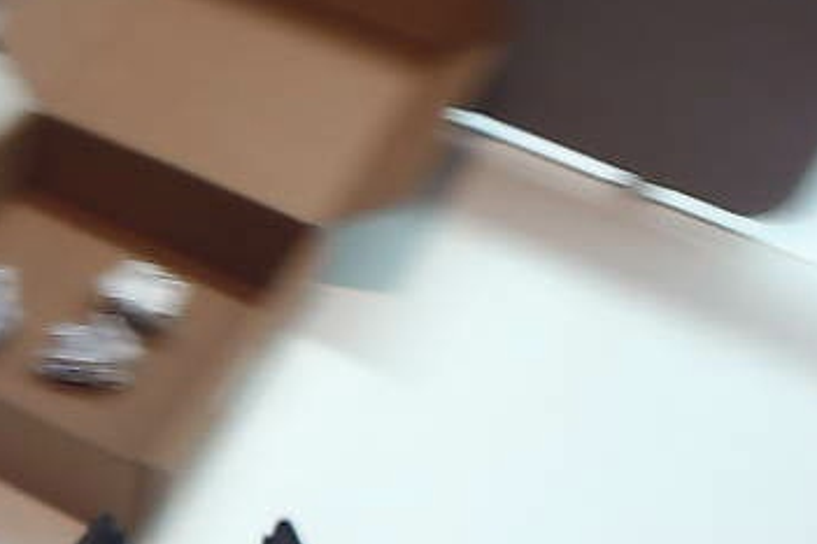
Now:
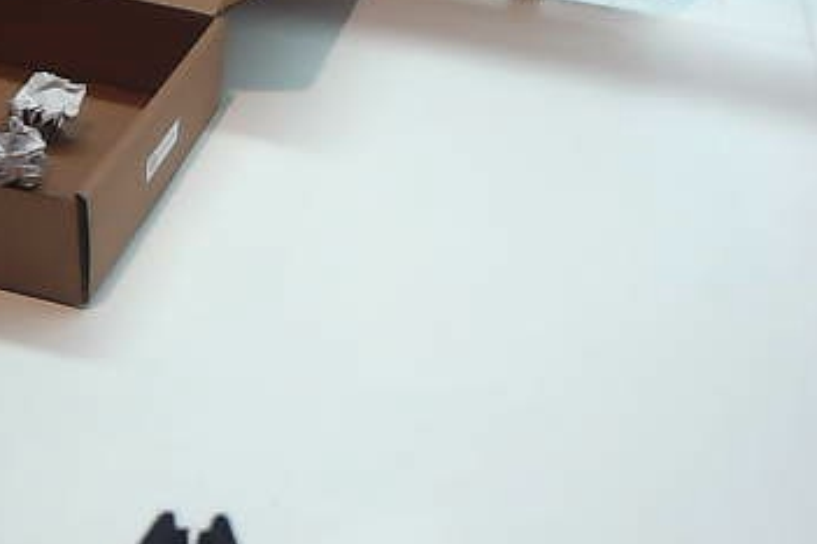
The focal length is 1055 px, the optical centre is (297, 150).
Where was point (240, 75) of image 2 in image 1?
[332, 270]
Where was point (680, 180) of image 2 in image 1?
[761, 474]
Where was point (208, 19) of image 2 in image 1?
[316, 229]
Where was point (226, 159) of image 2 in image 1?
[302, 369]
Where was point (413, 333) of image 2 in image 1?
out of view
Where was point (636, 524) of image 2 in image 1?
out of view
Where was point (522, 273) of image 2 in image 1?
out of view
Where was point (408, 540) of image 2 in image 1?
out of view
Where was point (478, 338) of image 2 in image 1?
out of view
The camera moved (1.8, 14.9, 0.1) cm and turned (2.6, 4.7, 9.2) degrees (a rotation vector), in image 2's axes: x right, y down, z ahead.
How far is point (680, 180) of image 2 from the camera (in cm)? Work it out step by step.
Match in image 1: (761, 474)
Lens distortion: small
Corrected for the turn = (761, 474) rotated by (-2.6, -4.7, -9.2) degrees = (715, 445)
Disparity in y = 445 - 180 = 265 px
Pixels from centre = 445 - 150 = 295 px
Depth = (focal length × move down - pixels from centre × move ahead) / disparity = (1055 × 14.9 - 295 × 0.1) / 265 = (15719.5 - 29.5) / 265 = 15690 / 265 = 59.2 cm
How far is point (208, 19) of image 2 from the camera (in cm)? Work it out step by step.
Match in image 1: (316, 229)
Lens distortion: small
Corrected for the turn = (316, 229) rotated by (-2.6, -4.7, -9.2) degrees = (246, 280)
Disparity in y = 280 - 19 = 261 px
Pixels from centre = 280 - 150 = 130 px
Depth = (focal length × move down - pixels from centre × move ahead) / disparity = (1055 × 14.9 - 130 × 0.1) / 261 = (15719.5 - 13) / 261 = 15706.5 / 261 = 60.2 cm
